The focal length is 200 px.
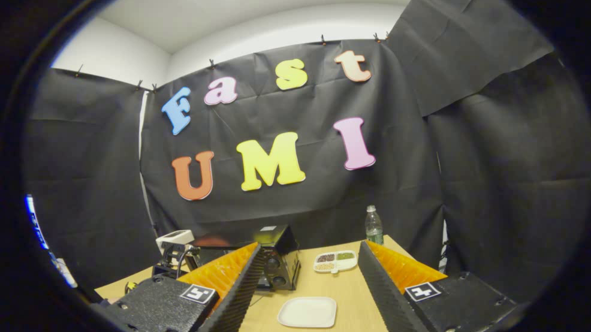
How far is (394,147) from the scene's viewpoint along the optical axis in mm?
942

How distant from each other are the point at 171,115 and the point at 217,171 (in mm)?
643

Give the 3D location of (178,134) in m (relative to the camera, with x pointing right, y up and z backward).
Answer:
(-0.800, 0.246, -1.113)

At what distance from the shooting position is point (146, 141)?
3.668ft

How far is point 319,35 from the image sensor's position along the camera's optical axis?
116.1 cm

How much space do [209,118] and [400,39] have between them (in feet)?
4.607

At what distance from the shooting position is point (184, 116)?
1.116m

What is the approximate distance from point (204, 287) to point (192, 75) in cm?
156.7

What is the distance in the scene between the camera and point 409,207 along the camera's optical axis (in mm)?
874

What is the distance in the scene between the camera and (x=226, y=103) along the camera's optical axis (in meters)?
1.099

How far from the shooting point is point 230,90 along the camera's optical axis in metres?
1.106

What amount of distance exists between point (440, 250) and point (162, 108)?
2231mm

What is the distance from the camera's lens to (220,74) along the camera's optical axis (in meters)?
1.129

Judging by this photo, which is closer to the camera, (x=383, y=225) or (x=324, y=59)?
(x=383, y=225)

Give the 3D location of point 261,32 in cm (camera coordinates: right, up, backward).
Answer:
(-32.7, 134.0, -127.4)

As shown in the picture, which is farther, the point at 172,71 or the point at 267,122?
the point at 172,71

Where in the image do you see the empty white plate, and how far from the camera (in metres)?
(307, 313), 0.350 metres

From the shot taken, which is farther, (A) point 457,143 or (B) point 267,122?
(B) point 267,122
